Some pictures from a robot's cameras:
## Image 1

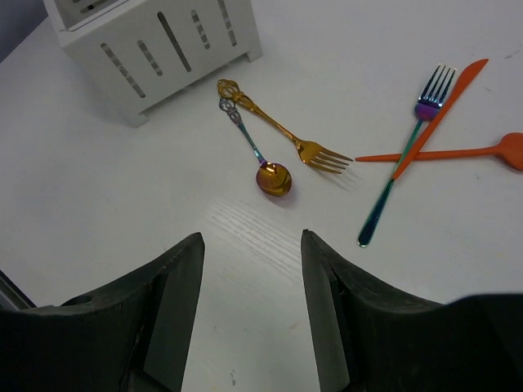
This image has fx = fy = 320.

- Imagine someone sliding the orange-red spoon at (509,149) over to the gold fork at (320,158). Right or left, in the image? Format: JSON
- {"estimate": "left"}
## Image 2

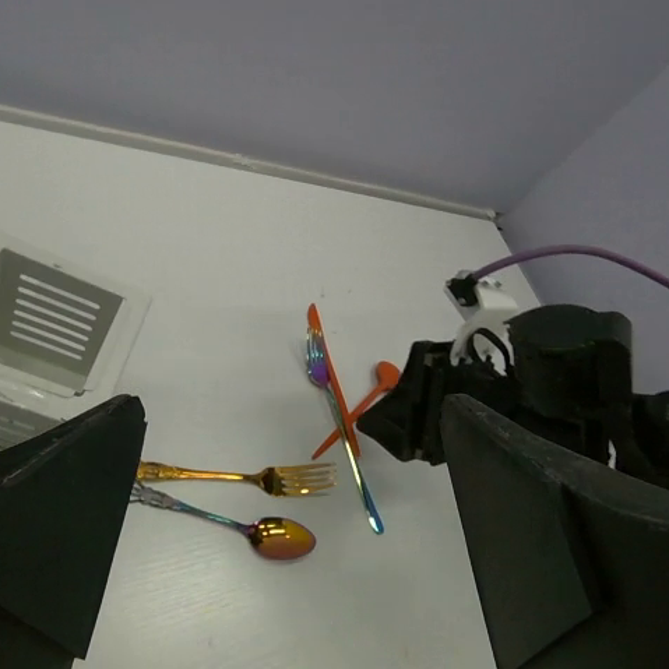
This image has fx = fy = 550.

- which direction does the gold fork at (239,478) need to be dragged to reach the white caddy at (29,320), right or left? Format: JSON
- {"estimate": "left"}
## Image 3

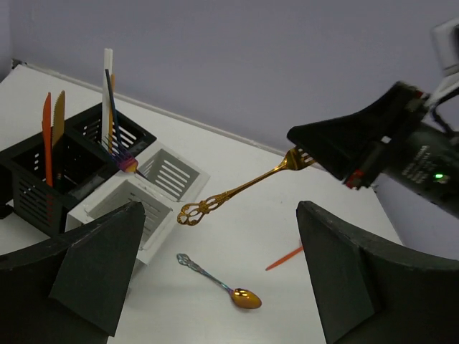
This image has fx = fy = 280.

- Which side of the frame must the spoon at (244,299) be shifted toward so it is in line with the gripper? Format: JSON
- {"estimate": "left"}
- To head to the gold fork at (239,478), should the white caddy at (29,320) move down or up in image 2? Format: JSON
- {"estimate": "down"}
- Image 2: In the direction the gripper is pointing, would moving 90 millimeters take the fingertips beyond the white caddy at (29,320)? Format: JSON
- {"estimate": false}
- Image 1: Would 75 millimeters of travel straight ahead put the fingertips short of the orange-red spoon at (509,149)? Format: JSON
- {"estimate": true}
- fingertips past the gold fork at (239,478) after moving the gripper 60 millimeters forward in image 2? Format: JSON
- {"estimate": false}
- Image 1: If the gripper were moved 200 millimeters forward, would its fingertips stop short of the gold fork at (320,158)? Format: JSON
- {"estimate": false}
